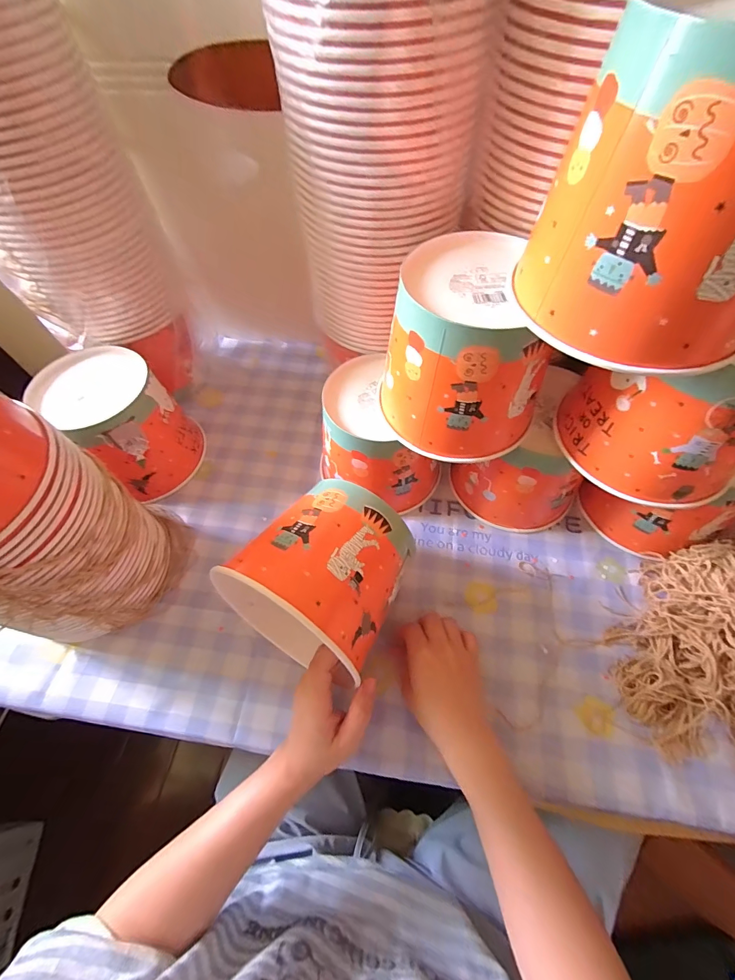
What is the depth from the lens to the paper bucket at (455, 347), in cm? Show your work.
Edge pixels: (465, 231), (465, 463)
Physical size across the line of sight ≈ 21.3 cm
Size in pixels = 463 - 231 = 232 px
Focal length ≈ 390 px
Depth = focal length × physical size / size in pixels = 390 × 21.3 / 232 = 35.8 cm
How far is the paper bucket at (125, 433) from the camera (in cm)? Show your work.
Edge pixels: (52, 362), (191, 479)
Physical size across the line of sight ≈ 22.7 cm
Size in pixels = √((191 - 52)² + (479 - 362)²) = 182 px
Depth = focal length × physical size / size in pixels = 390 × 22.7 / 182 = 48.6 cm
